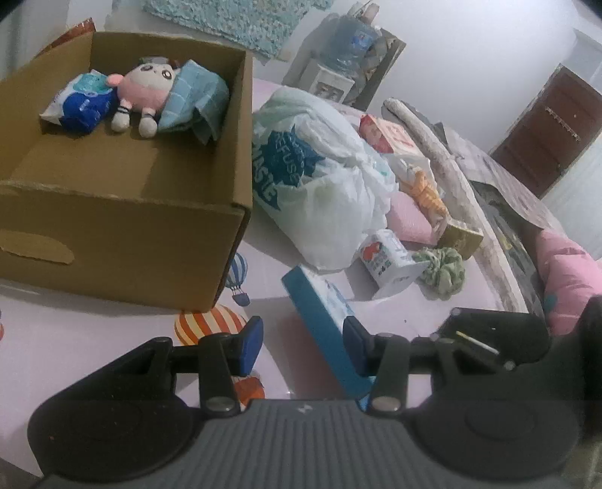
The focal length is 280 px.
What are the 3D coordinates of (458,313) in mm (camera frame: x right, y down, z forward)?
(141, 52, 222)

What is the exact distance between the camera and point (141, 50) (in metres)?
0.296

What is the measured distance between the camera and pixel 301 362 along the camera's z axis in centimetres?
21.9

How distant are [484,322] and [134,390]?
24.7cm

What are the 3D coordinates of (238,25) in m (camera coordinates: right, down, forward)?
(-0.378, -1.364, 1.217)

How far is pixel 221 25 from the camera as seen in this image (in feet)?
3.913

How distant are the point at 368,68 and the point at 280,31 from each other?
1.976ft

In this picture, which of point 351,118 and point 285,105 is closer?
point 285,105

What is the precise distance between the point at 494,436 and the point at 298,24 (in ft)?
6.312

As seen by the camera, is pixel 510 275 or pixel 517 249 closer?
pixel 510 275

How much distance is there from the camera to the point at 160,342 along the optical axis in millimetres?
91

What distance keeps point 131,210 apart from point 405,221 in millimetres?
337

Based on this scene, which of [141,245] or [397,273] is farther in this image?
[397,273]

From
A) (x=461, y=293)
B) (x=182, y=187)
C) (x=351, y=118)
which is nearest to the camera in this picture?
(x=182, y=187)

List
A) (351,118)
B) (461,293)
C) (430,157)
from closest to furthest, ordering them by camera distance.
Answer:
(461,293)
(430,157)
(351,118)

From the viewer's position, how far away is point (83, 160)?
23.6 cm

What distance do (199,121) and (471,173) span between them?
0.640 metres

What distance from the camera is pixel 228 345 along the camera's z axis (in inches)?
3.90

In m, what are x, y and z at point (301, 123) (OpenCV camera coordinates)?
(0.000, -0.132, 0.260)

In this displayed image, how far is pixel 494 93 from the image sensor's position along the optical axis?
68.18 inches

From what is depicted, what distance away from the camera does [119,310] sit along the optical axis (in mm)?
175

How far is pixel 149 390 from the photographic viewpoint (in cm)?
6.0

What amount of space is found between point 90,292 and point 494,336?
320mm
